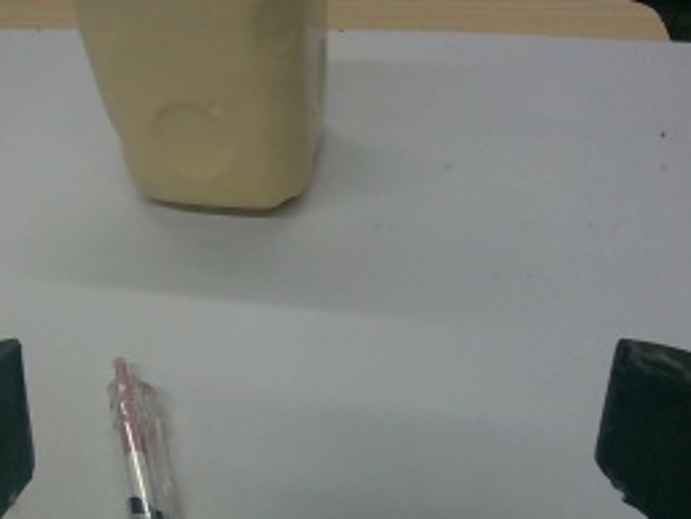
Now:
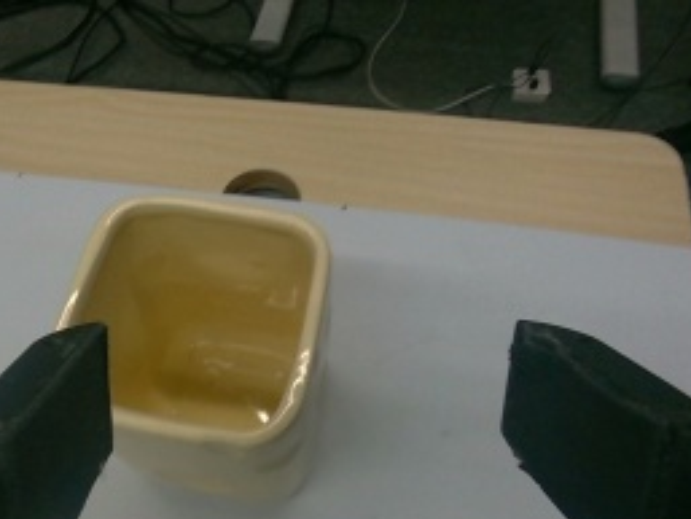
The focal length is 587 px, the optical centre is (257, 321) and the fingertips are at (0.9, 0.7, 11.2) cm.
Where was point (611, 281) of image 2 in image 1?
[596, 68]
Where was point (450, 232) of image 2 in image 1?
[442, 42]
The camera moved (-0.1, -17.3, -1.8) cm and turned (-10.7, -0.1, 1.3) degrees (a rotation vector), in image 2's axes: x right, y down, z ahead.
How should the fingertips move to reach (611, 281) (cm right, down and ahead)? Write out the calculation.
In image 1: (596, 68)
Lens distortion: small
With the camera's turn undone = (596, 68) rotated by (10.7, 0.1, -1.3) degrees = (627, -85)
Parallax in y = -85 - 281 = -366 px
Pixels from centre = -85 - 321 = -406 px
Depth = (focal length × move down - pixels from centre × move ahead) / parallax = (587 × (-17.3) - (-406) × (-1.8)) / (-366) = (-10155.1 - 730.8) / (-366) = -10885.9 / (-366) = 29.7 cm
Right of the camera ≈ 18.1 cm
Down from the camera ≈ -2.1 cm
Offset = (right, down, depth) - fingertips = (18.1, -2.1, 29.7) - (0.9, 0.7, 11.2) = (17.2, -2.8, 18.5) cm
Between the fingers? no
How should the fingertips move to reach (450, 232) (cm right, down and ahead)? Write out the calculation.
In image 1: (442, 42)
Lens distortion: small
With the camera's turn undone = (442, 42) rotated by (10.7, 0.1, -1.3) degrees = (457, -113)
Parallax in y = -113 - 232 = -345 px
Pixels from centre = -113 - 321 = -434 px
Depth = (focal length × move down - pixels from centre × move ahead) / parallax = (587 × (-17.3) - (-434) × (-1.8)) / (-345) = (-10155.1 - 781.2) / (-345) = -10936.3 / (-345) = 31.7 cm
Right of the camera = (x - centre x) × depth / focal length = (450 - 257) × 31.7 / 587 = 10.4 cm
Down from the camera = (y - centre y) × depth / focal length = (232 - 321) × 31.7 / 587 = -4.8 cm
Offset = (right, down, depth) - fingertips = (10.4, -4.8, 31.7) - (0.9, 0.7, 11.2) = (9.5, -5.5, 20.5) cm
Between the fingers? no
